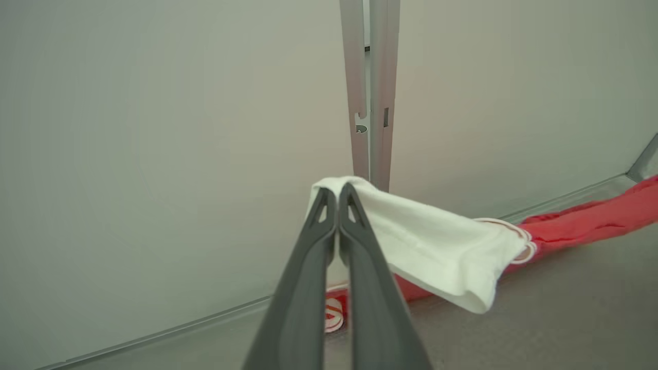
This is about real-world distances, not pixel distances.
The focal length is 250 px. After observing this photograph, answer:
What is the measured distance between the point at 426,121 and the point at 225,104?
0.305 m

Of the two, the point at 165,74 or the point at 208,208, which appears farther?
the point at 208,208

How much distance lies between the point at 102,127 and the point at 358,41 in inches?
13.29

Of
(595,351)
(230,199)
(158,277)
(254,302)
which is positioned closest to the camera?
(595,351)

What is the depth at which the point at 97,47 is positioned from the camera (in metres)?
0.252

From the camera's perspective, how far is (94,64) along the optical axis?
260mm

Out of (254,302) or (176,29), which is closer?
(176,29)

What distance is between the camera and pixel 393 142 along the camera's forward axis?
1.382 ft

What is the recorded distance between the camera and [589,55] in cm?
40.2

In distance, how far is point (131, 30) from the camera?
252mm

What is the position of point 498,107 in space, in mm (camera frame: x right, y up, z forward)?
(289, 123, 425)

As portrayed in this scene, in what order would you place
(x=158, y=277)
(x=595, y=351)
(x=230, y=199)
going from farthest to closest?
(x=158, y=277) > (x=230, y=199) > (x=595, y=351)

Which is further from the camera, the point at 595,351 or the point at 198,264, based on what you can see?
the point at 198,264

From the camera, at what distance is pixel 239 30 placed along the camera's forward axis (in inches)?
10.89

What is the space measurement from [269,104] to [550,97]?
1.613 feet

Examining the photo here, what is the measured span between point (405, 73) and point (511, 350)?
360mm

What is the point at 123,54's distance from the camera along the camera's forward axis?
26.2 cm

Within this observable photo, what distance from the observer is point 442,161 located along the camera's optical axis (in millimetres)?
471

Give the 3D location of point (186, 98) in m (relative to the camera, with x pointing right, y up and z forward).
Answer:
(-0.177, 0.099, 0.306)

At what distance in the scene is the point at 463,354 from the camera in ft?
0.886

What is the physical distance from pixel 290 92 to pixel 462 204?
456mm

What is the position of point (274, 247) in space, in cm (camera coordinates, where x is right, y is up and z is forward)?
(-11.2, -14.0, 50.5)

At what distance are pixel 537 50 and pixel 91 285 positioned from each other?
87.4 centimetres
